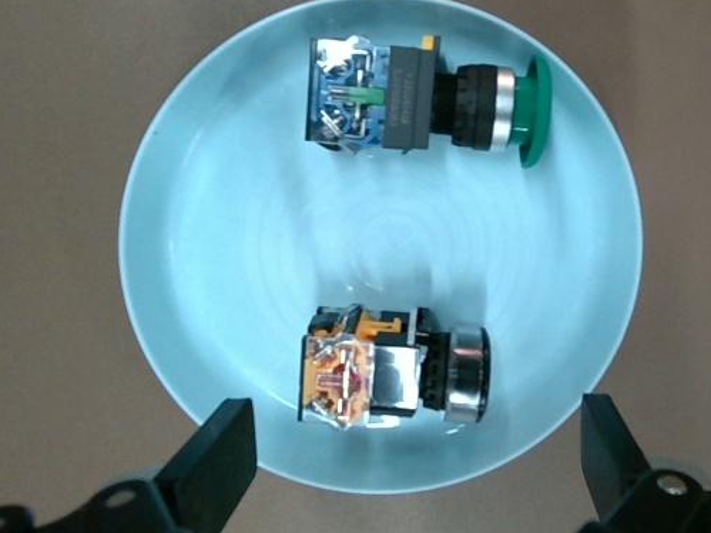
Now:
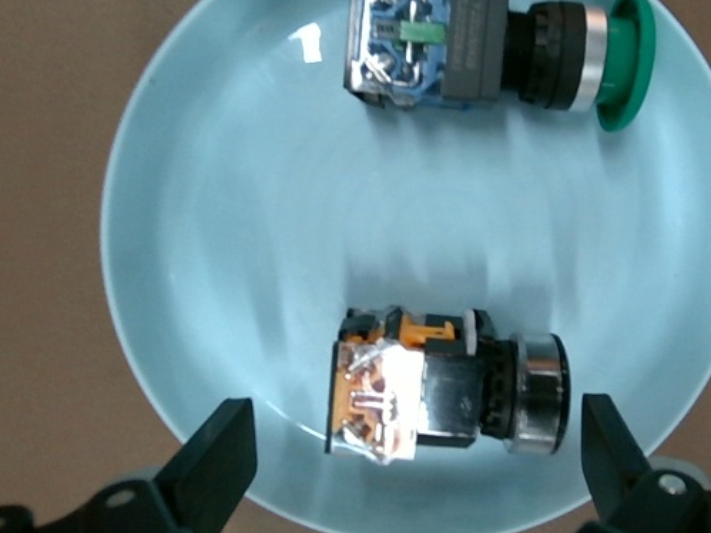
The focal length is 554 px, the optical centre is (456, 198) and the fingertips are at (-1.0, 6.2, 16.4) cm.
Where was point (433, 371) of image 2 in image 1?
[380, 358]
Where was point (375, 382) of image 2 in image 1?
[336, 366]
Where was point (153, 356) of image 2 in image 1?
[162, 345]
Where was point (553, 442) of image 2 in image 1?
[477, 412]
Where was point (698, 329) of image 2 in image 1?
[605, 323]
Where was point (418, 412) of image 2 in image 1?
[370, 390]
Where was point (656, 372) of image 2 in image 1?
[571, 357]
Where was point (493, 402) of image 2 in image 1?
[430, 382]
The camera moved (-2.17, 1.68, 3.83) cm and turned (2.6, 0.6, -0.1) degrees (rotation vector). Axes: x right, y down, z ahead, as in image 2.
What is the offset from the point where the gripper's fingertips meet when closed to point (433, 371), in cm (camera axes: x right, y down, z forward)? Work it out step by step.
Match in image 1: (380, 358)
Lens distortion: small
Corrected for the turn = (380, 358) rotated by (-2.6, -0.6, 0.1) degrees = (373, 386)
Disparity in x = 373 - 433 = -60 px
Pixels from centre = 373 - 456 = -83 px
Depth = (focal length · move right - pixels from centre · move ahead) / disparity = (554 · (-2.17) - (-83) · 3.83) / (-60) = (-1202.18 - (-317.89)) / (-60) = -884.29 / (-60) = 14.7 cm
Right of the camera = (x - centre x) · depth / focal length = (433 - 456) · 14.7 / 554 = -0.6 cm
Down from the camera = (y - centre y) · depth / focal length = (371 - 198) · 14.7 / 554 = 4.6 cm
Offset = (right, down, depth) - fingertips = (-0.6, 4.6, 14.7) - (-1.0, 6.2, 16.4) = (0.4, -1.6, -1.7) cm
Would closing now pinch that exact spot? maybe
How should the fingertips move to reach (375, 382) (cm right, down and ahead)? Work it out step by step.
Match in image 1: (336, 366)
Lens distortion: small
Corrected for the turn = (336, 366) rotated by (-2.6, -0.6, 0.1) degrees = (328, 394)
Disparity in x = 328 - 375 = -47 px
Pixels from centre = 328 - 456 = -128 px
Depth = (focal length · move right - pixels from centre · move ahead) / disparity = (554 · (-2.17) - (-128) · 3.83) / (-47) = (-1202.18 - (-490.24)) / (-47) = -711.94 / (-47) = 15.1 cm
Right of the camera = (x - centre x) · depth / focal length = (375 - 456) · 15.1 / 554 = -2.2 cm
Down from the camera = (y - centre y) · depth / focal length = (382 - 198) · 15.1 / 554 = 5.0 cm
Offset = (right, down, depth) - fingertips = (-2.2, 5.0, 15.1) - (-1.0, 6.2, 16.4) = (-1.2, -1.2, -1.3) cm
Would closing now pinch that exact spot? maybe
